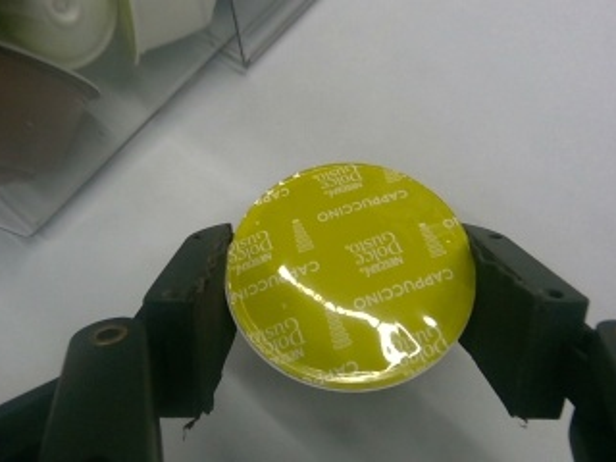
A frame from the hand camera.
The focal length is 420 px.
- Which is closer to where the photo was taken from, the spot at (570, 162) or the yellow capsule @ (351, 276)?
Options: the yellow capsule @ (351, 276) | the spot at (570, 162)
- the yellow capsule @ (351, 276)
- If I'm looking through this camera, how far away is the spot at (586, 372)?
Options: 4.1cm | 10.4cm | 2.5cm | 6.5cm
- 6.5cm
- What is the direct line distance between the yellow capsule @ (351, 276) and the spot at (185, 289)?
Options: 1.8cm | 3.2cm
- 3.2cm
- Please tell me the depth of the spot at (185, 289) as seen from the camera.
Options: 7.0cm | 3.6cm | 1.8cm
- 7.0cm
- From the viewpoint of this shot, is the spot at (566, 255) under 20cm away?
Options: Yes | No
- Yes
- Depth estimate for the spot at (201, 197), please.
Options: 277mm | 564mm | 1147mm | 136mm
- 136mm
